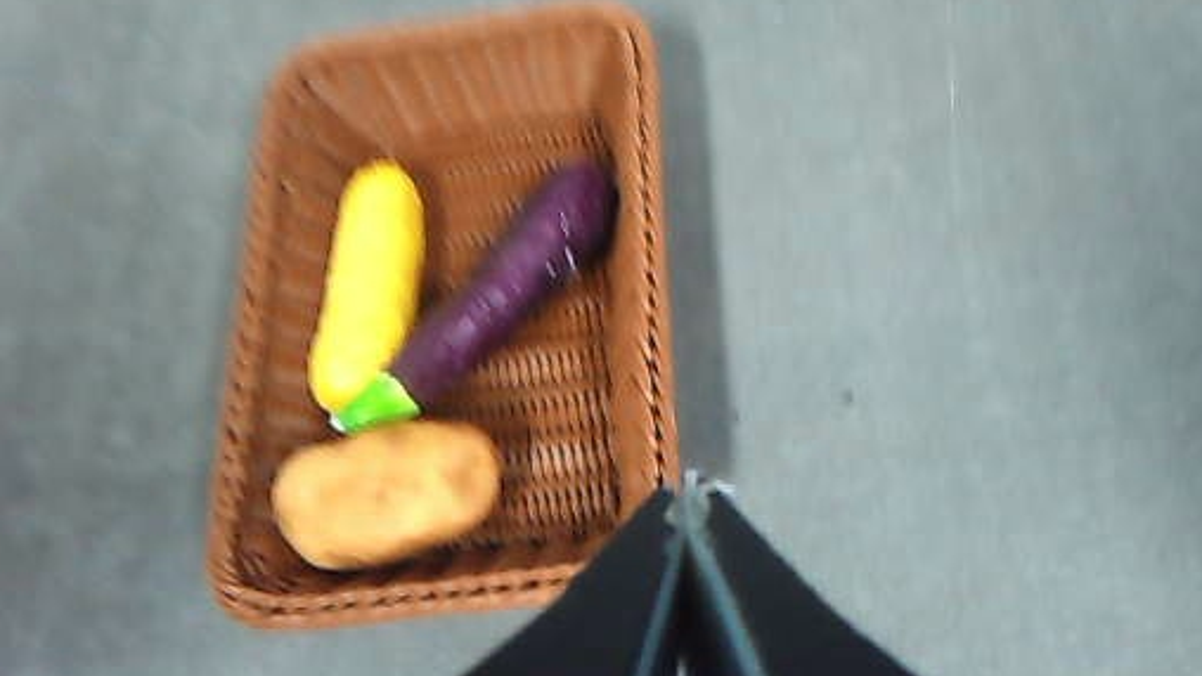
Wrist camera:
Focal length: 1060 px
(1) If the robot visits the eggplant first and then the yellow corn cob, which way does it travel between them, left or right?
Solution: left
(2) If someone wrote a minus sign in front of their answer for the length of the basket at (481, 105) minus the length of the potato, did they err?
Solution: yes
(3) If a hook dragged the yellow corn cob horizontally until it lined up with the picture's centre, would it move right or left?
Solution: right
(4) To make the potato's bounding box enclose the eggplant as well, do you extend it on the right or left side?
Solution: right
